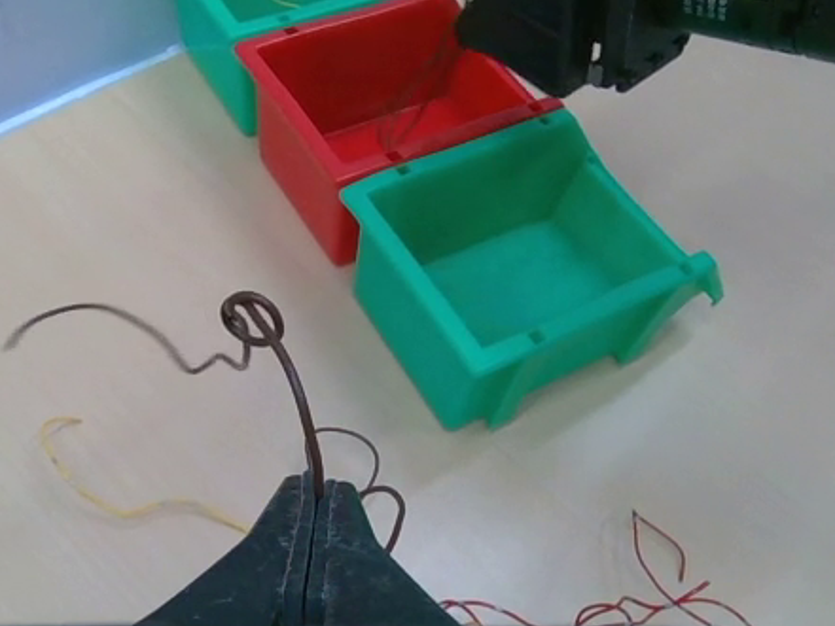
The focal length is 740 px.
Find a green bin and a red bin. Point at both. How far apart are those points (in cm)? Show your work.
Green bin: at (515, 269), depth: about 43.7 cm
Red bin: at (368, 89), depth: about 46.7 cm
Gap in the image plane: about 14.8 cm
Depth gap = 46.7 - 43.7 = 3.0 cm
Total distance = sqrt(gap in the image plane^2 + depth gap^2) = sqrt(14.8^2 + 3.0^2) = 15.1 cm
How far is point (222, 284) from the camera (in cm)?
42.1
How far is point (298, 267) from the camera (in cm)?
43.1
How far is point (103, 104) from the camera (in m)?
0.486
